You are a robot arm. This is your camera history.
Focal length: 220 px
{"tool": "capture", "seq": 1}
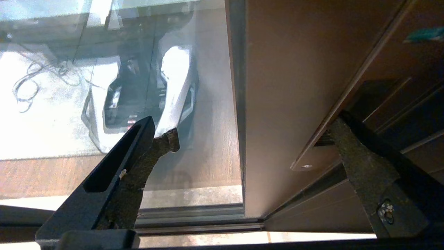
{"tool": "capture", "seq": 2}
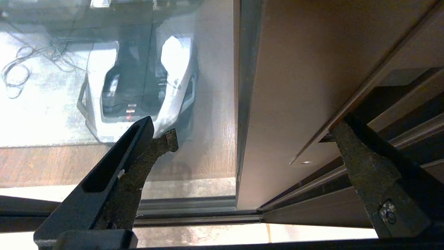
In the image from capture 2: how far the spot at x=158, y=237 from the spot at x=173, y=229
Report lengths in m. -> around 0.081 m
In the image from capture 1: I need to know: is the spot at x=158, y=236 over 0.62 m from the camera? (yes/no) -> yes
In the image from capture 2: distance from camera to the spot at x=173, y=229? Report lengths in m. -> around 1.065 m
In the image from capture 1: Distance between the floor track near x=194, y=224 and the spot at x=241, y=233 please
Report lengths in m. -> around 0.231 m
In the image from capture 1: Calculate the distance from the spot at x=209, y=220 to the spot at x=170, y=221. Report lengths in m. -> around 0.193 m
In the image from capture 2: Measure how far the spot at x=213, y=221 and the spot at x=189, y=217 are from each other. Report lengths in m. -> around 0.115 m
